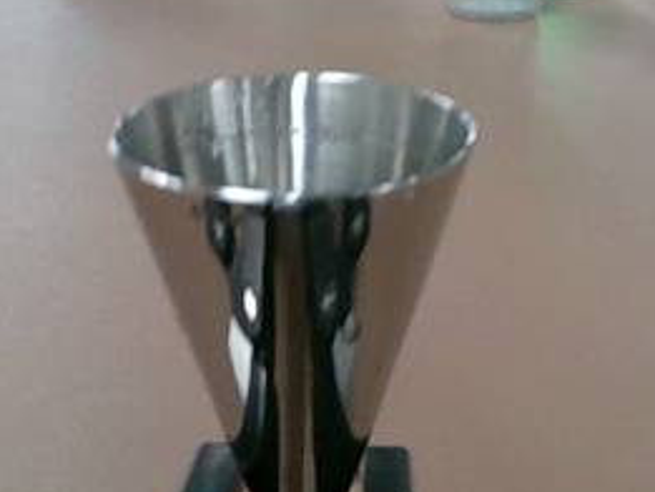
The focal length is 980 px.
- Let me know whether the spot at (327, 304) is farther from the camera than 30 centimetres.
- nope
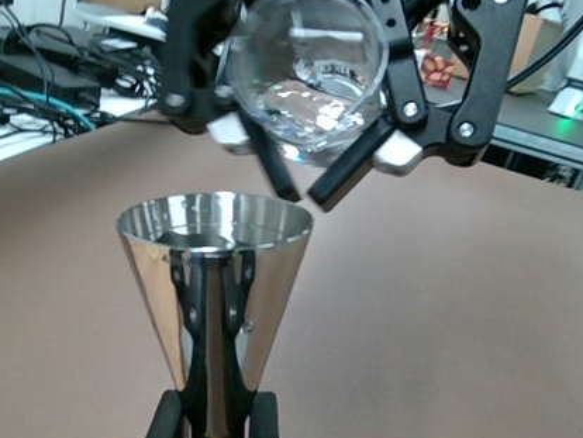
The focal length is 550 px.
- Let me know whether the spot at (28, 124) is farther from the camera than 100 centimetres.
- nope
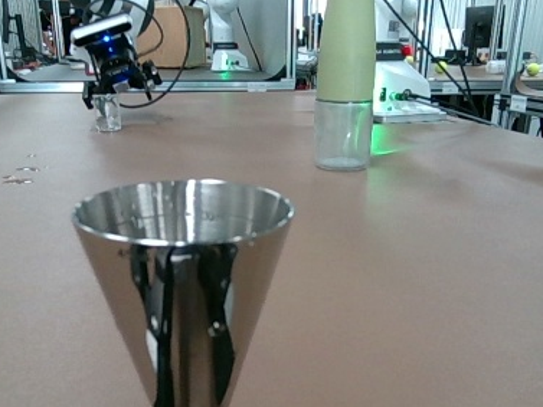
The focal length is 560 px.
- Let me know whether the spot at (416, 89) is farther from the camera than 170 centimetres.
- nope
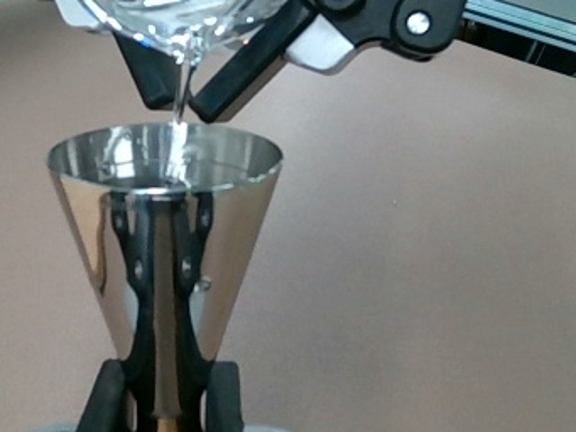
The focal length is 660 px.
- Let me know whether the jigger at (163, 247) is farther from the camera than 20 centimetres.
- nope
